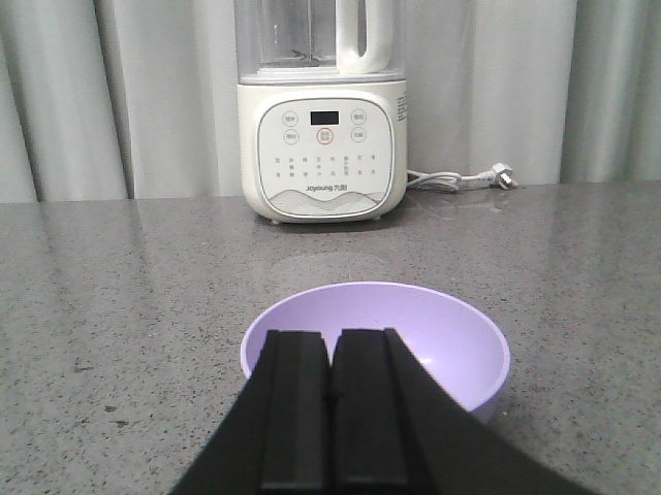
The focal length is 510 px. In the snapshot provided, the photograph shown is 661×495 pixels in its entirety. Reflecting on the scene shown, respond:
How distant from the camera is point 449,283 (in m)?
0.46

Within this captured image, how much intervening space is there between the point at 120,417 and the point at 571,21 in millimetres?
709

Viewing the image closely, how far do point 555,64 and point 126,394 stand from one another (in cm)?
67.4

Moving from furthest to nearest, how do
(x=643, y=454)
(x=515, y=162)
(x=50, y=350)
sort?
(x=515, y=162), (x=50, y=350), (x=643, y=454)

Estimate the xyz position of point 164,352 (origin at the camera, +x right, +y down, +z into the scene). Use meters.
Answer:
(-0.117, 0.085, 0.362)

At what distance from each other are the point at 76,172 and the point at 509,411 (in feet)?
2.25

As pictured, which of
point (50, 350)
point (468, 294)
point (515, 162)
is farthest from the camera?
point (515, 162)

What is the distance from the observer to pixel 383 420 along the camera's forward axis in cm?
8.0

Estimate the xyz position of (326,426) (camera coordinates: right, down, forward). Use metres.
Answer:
(-0.001, 0.030, 0.079)

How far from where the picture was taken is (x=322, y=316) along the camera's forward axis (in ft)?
1.03

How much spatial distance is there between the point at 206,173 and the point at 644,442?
63.6cm

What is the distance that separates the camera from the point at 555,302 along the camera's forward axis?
1.356ft

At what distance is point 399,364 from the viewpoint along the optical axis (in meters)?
0.10

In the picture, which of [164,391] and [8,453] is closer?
[8,453]

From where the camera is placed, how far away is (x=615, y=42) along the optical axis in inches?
28.14

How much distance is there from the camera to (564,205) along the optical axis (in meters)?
0.66

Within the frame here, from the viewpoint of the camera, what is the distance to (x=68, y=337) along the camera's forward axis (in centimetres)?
38.7

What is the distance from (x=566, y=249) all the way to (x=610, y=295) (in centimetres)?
10.4

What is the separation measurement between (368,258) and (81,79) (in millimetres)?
485

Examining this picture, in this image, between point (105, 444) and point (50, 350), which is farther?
point (50, 350)

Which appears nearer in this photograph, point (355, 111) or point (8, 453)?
point (8, 453)

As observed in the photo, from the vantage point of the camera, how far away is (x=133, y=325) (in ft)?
1.31

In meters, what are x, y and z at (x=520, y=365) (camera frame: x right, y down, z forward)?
(0.122, 0.087, 0.334)
